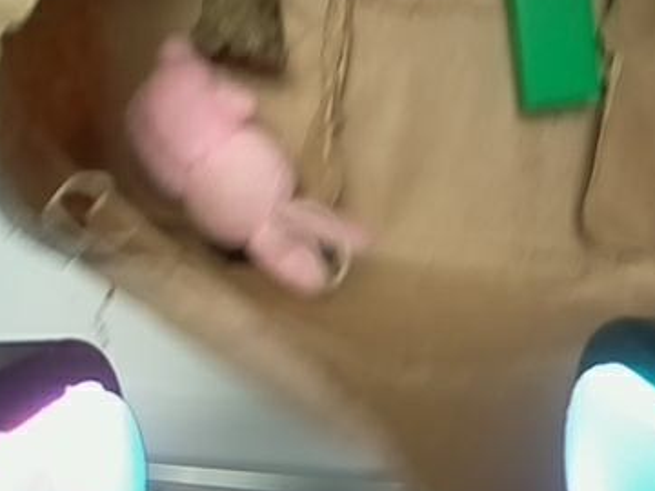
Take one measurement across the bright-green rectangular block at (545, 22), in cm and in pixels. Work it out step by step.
Physical size ~ 3.1 cm
Edges: (510, 27), (593, 17)
Apparent size = sqrt((593 - 510)**2 + (27 - 17)**2) = 84 px
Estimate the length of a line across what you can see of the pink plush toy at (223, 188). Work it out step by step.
Physical size ~ 3.7 cm
Edges: (192, 218), (274, 143)
Apparent size = sqrt((274 - 192)**2 + (218 - 143)**2) = 111 px
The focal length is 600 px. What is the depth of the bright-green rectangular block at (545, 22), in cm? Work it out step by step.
Distance from the camera = focal length * physical size / apparent size = 600 * 3.1 / 84 = 22.1 cm
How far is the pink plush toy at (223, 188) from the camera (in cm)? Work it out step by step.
Distance from the camera = focal length * physical size / apparent size = 600 * 3.7 / 111 = 20.0 cm
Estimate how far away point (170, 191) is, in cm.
20.3
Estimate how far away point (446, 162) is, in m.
0.23
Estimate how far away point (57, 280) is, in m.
0.23
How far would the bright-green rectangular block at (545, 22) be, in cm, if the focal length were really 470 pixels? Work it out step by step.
Distance from the camera = focal length * physical size / apparent size = 470 * 3.1 / 84 = 17.3 cm
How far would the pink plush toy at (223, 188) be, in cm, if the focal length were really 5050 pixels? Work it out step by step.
Distance from the camera = focal length * physical size / apparent size = 5050 * 3.7 / 111 = 168.3 cm
